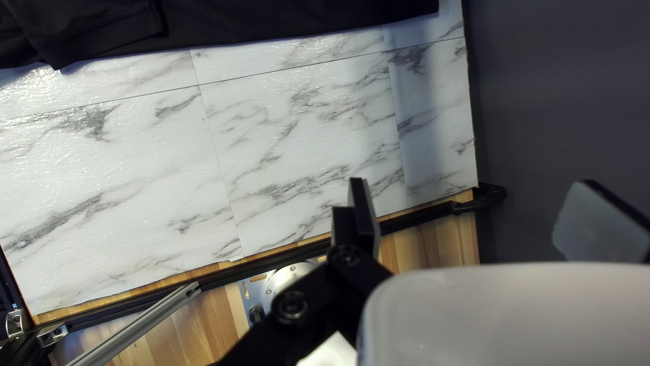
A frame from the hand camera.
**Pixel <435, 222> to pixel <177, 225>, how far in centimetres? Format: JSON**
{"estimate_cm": 46.2}

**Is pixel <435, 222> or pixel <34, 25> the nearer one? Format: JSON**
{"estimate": "pixel <34, 25>"}

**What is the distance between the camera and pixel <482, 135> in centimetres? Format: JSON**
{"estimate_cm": 67.5}

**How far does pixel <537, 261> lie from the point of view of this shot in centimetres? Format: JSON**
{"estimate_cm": 65.5}

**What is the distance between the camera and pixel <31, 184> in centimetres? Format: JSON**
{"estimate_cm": 48.0}

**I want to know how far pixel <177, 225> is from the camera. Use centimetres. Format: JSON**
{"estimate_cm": 54.3}

